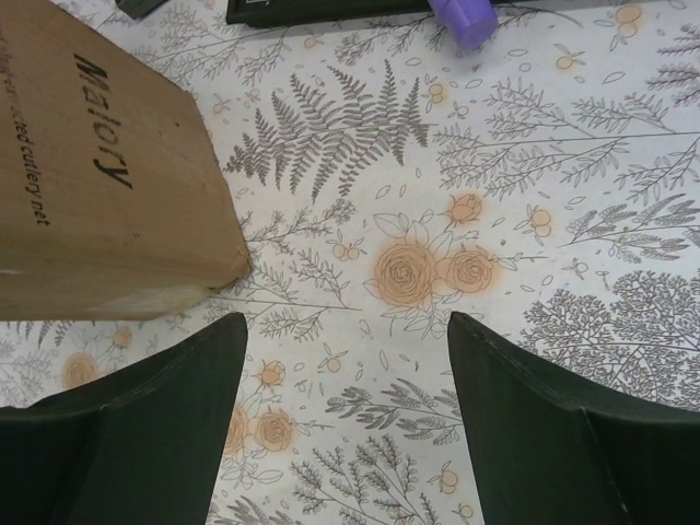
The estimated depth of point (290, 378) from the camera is 0.298m.
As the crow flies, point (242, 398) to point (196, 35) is 0.297m.
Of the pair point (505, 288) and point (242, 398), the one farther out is point (242, 398).
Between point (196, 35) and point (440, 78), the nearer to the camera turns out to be point (440, 78).
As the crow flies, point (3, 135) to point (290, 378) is 0.207m.
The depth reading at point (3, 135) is 0.171m.
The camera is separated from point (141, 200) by 0.232m.
